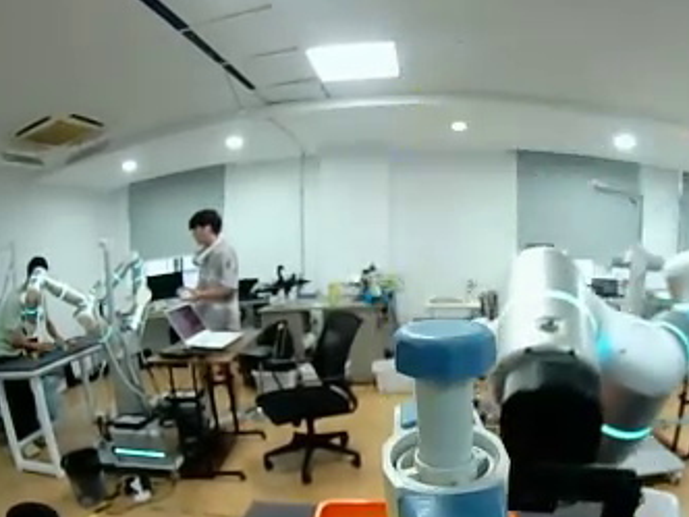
| range to the surface at [530, 79] | 316 cm. |
| the surface at [443, 426] vs the surface at [77, 216] farther | The surface at [77, 216]. |
| the surface at [567, 73] distance from viewpoint | 291 cm. |
